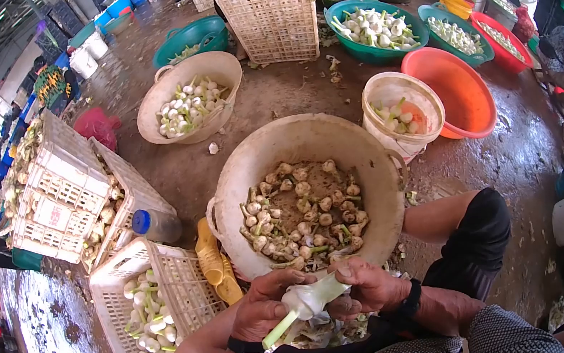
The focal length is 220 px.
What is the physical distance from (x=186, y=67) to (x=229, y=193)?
0.785m

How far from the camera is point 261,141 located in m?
0.707

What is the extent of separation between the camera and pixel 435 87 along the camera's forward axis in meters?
0.798

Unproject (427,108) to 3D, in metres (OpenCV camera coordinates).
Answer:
(0.500, -0.235, 0.612)

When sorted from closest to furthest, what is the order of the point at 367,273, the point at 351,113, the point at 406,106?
1. the point at 367,273
2. the point at 406,106
3. the point at 351,113

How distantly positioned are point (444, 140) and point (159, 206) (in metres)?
1.159

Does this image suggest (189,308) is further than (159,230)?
No

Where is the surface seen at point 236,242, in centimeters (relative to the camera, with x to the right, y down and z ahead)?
(-12.7, 18.3, 58.9)

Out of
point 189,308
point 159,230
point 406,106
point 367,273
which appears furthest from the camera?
point 406,106

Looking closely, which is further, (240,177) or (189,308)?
(240,177)

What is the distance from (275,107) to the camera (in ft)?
3.052

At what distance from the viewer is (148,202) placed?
65.4 centimetres

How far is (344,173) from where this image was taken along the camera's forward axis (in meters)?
0.751

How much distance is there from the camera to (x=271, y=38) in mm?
842

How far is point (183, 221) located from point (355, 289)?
719 mm

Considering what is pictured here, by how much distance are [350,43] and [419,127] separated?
49.7 cm

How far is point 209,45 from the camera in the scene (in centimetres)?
101.1

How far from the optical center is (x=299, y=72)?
98.3cm

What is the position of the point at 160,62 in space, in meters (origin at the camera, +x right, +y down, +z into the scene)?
(-0.817, -0.776, 1.177)

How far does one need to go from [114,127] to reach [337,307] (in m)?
1.471

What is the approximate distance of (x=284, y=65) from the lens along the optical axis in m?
1.020

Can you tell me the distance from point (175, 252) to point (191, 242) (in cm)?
17.2

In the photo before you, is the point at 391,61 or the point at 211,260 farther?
the point at 391,61
